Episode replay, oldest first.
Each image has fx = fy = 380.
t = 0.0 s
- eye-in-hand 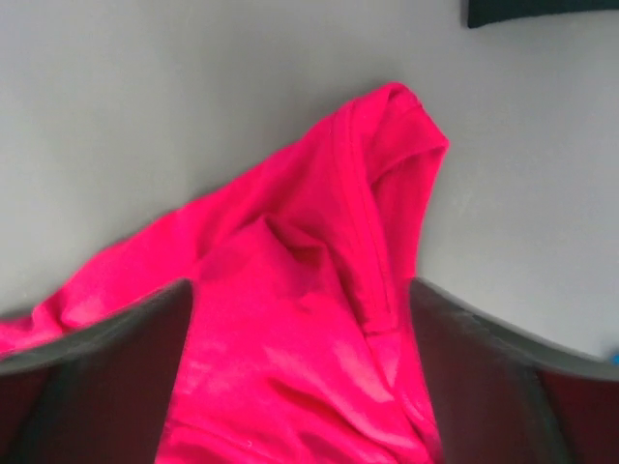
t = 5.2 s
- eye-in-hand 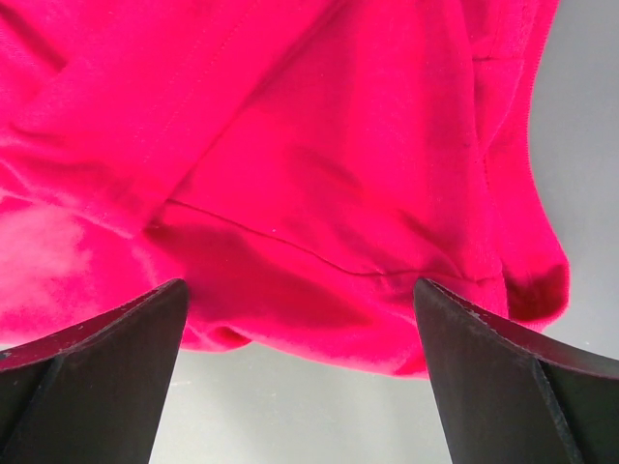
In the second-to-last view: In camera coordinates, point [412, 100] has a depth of 0.141m.
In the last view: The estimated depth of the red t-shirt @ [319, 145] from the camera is 0.137m.
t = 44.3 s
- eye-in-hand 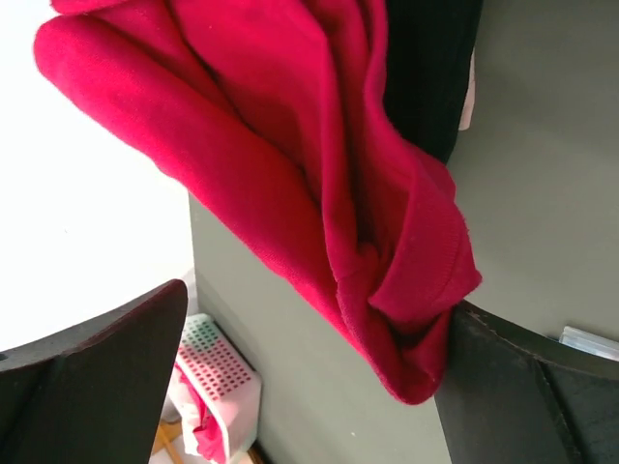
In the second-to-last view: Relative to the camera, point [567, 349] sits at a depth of 0.082m.
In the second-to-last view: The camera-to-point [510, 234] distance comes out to 0.144m.
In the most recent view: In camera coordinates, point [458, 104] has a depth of 0.203m.
